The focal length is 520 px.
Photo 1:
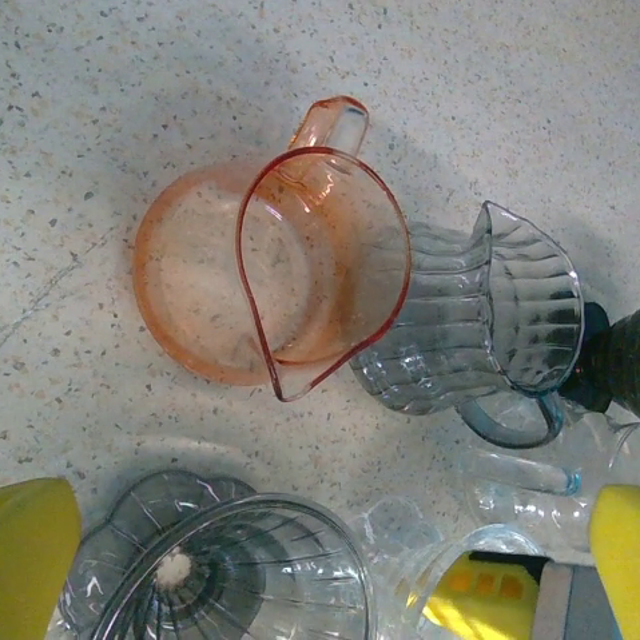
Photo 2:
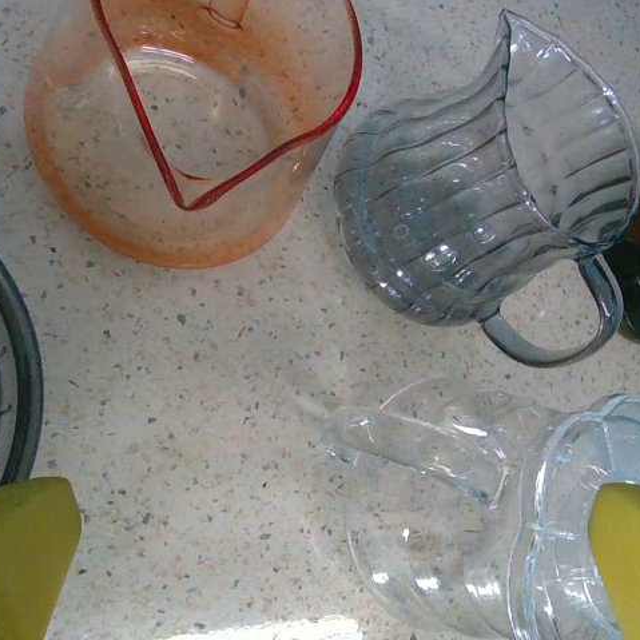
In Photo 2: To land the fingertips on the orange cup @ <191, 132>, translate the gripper six centimetres to the left, four centimetres up and sixteen centimetres forward.
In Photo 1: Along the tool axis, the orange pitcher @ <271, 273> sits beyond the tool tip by eighteen centimetres.
